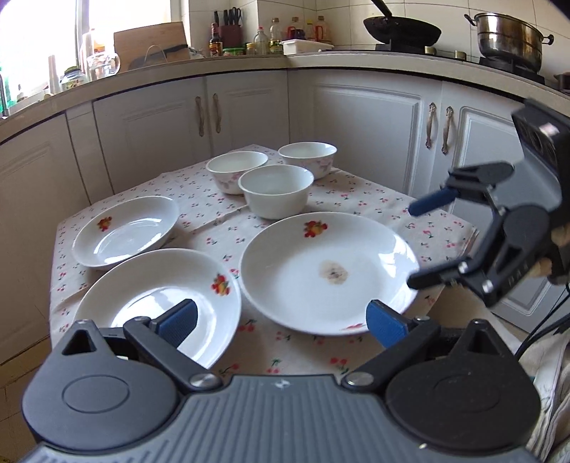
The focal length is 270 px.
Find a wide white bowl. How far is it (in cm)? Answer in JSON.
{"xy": [137, 225], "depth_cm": 38.6}
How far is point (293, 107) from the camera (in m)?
1.00
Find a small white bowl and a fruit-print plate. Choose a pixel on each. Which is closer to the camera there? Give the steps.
Small white bowl: pixel (284, 196), depth: about 33.2 cm
Fruit-print plate: pixel (311, 272), depth: about 28.0 cm
Compare the depths: 28.0 < 33.2
Closer to the camera: fruit-print plate
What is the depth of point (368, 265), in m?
0.28
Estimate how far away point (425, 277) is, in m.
0.17
